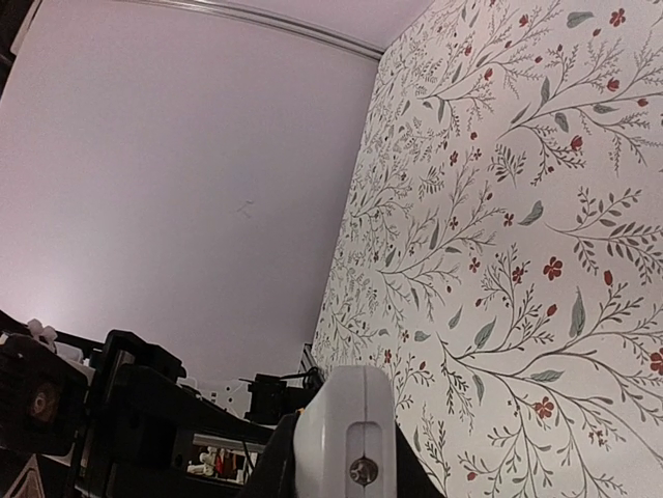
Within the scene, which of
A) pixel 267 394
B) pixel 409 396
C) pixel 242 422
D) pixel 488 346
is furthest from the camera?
pixel 267 394

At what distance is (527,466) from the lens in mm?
184

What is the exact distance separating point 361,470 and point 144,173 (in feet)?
2.591

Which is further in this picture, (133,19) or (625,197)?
(133,19)

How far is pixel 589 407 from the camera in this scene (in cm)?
15.7

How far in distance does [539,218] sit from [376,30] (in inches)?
25.92

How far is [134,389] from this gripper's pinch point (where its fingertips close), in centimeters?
10.1

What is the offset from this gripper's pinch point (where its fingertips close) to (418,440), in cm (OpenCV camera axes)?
(8.4, 14.2, 22.2)

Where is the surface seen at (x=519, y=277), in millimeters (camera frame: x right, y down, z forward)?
(144, 23, 247)

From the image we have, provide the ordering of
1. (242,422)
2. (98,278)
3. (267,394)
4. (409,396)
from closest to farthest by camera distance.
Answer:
(242,422) < (409,396) < (267,394) < (98,278)

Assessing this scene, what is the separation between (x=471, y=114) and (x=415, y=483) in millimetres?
374

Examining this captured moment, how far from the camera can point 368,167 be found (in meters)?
0.667

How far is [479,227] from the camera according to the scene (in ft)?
1.017

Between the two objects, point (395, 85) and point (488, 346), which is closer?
point (488, 346)

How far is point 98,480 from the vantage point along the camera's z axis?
4.23 inches

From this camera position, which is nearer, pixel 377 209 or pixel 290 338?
pixel 377 209

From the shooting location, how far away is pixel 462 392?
0.904ft

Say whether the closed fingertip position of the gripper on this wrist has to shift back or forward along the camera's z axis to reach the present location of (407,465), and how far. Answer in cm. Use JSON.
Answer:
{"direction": "back", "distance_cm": 2.6}

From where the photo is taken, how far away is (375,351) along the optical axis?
18.22 inches

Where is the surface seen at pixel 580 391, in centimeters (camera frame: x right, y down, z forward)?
(15.1, 8.8, 16.7)

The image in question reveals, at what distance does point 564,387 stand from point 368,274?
1.255ft

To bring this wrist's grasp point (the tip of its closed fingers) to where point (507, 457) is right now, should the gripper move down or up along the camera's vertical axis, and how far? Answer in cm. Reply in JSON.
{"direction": "down", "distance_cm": 9.9}

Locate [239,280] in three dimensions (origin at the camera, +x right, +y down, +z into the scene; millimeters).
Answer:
(-208, 73, 768)

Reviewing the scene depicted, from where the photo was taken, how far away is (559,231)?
8.48 inches

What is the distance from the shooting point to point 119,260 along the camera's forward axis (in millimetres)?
695

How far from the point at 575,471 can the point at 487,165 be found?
0.883ft

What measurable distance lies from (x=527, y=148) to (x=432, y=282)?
0.566ft
